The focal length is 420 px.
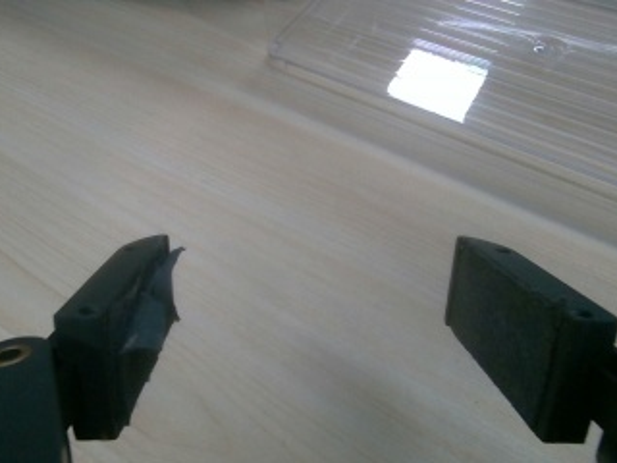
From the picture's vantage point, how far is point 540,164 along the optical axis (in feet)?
0.610

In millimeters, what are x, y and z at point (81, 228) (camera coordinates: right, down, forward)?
(-96, -1, 169)

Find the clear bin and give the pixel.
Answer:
[538, 87]

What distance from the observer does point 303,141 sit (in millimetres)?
193

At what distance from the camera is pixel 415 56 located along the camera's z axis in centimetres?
22.4

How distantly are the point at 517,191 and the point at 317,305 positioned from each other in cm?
9.6

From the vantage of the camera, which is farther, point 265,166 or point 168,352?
point 265,166

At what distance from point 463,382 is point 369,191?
0.263 feet

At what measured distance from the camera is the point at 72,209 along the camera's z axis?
174mm

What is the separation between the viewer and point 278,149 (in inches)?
7.50

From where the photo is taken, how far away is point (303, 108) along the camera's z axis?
204mm

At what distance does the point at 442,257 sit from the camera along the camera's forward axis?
16.2 cm

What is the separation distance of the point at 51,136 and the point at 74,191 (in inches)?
1.62

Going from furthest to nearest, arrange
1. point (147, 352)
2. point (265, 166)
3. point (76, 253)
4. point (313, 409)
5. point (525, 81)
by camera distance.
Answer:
point (525, 81) → point (265, 166) → point (76, 253) → point (313, 409) → point (147, 352)

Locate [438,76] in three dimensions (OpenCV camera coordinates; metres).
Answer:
(0.064, -0.078, 0.215)

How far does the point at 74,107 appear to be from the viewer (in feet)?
0.678

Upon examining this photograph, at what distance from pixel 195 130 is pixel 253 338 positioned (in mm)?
106

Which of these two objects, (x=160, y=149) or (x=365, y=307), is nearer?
(x=365, y=307)
